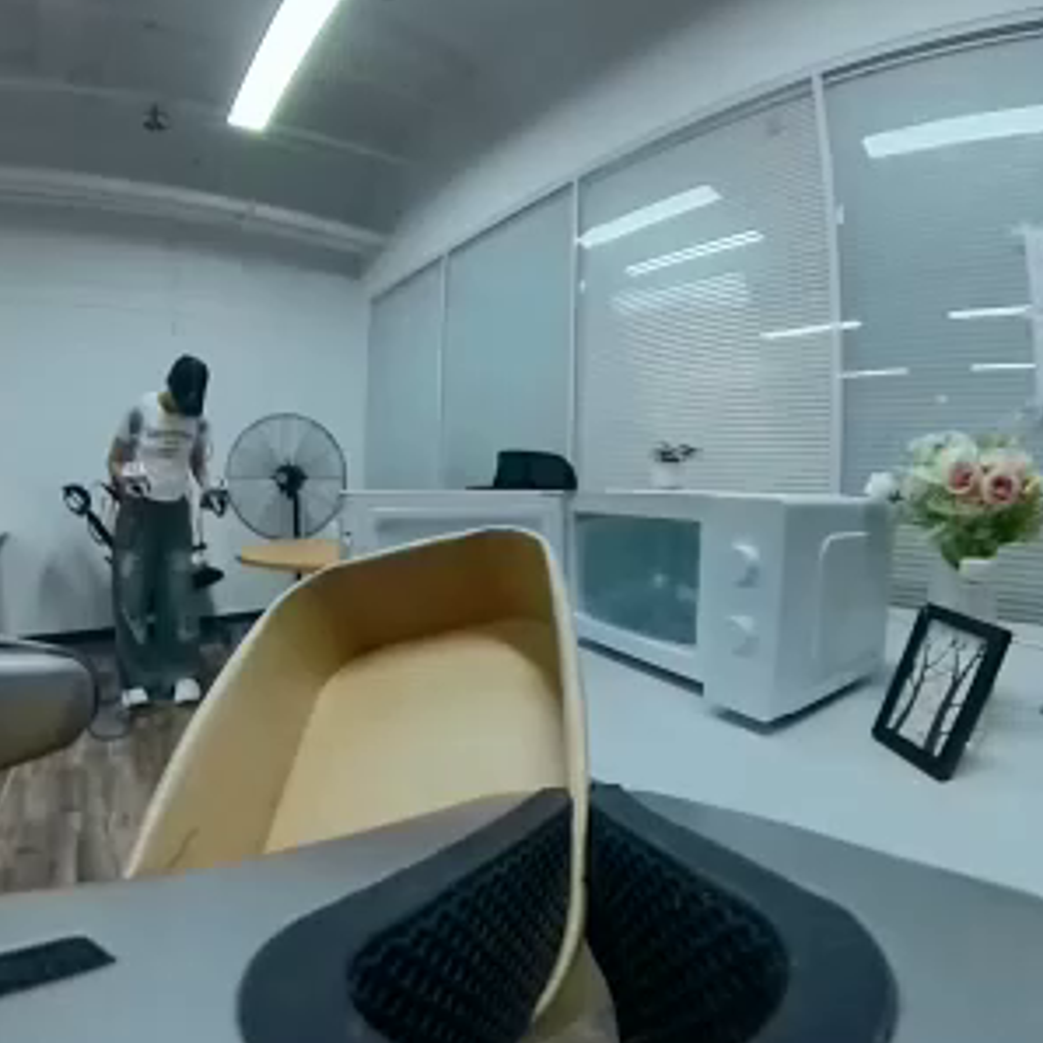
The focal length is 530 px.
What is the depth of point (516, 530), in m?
0.185
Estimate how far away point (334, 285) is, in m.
3.540
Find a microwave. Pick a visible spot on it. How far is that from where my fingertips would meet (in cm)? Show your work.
Where the fingertips would meet: at (548, 778), depth: about 10.7 cm
Microwave: at (761, 596), depth: about 53.9 cm
Ahead = object depth - fingertip depth = 53.9 - 10.7 = 43.2 cm
Right of the fingertips: about 19.6 cm
Down from the fingertips: about 1.8 cm
Total distance = sqrt(ahead^2 + right^2 + down^2) = sqrt(43.2^2 + 19.6^2 + 1.8^2) = 47.5 cm
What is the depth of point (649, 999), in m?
0.078
